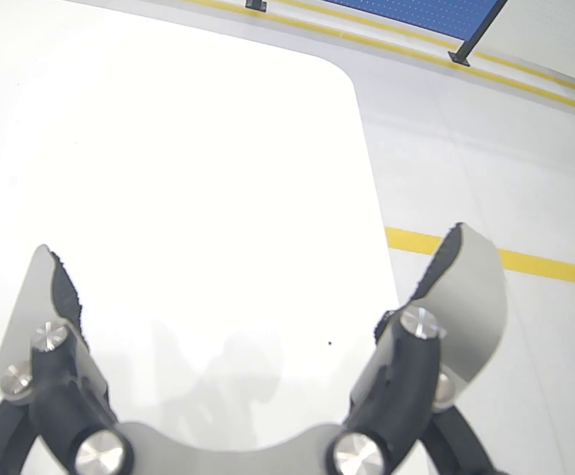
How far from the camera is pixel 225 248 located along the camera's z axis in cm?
25.0

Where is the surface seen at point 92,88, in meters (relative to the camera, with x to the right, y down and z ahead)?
(-0.183, -0.142, 0.295)

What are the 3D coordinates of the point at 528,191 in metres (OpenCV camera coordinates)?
(1.143, -0.219, 1.758)

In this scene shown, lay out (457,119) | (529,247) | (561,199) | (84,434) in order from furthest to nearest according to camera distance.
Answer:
(457,119), (561,199), (529,247), (84,434)

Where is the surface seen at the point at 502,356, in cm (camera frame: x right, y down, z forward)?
(69.3, 38.4, 119.0)

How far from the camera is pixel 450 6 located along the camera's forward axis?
2.207 meters

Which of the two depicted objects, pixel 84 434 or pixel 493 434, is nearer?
pixel 84 434

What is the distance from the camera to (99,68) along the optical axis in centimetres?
31.3

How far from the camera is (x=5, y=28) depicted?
0.305 meters

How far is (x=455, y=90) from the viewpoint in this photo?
217.1 cm

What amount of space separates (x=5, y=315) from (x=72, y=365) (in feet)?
0.517

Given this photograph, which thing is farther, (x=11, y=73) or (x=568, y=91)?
(x=568, y=91)

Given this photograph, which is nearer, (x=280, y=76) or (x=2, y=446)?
(x=2, y=446)

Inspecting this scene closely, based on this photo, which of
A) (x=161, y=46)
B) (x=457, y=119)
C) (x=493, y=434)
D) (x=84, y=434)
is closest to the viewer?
(x=84, y=434)

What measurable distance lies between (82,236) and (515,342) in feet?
4.600

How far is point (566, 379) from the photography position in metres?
1.206

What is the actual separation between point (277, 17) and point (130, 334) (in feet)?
8.000

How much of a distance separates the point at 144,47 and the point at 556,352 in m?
1.525

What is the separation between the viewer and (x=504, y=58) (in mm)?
2543

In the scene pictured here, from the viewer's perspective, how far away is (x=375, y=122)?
176.3 cm

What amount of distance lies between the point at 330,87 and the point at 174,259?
29.2cm

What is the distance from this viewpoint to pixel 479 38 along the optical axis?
2.361 m

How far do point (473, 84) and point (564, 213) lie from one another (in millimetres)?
1025
